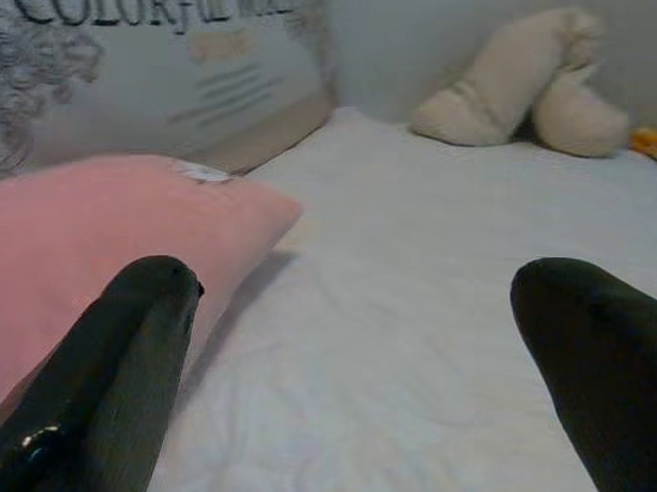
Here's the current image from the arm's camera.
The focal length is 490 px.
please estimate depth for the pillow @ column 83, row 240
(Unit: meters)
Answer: 0.323 m
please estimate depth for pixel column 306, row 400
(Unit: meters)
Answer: 0.389 m
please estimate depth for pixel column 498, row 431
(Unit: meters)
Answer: 0.383 m
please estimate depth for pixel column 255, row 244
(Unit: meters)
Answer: 0.464 m
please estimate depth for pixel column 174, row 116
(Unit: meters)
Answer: 0.692 m
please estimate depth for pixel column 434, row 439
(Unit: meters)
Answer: 0.369 m
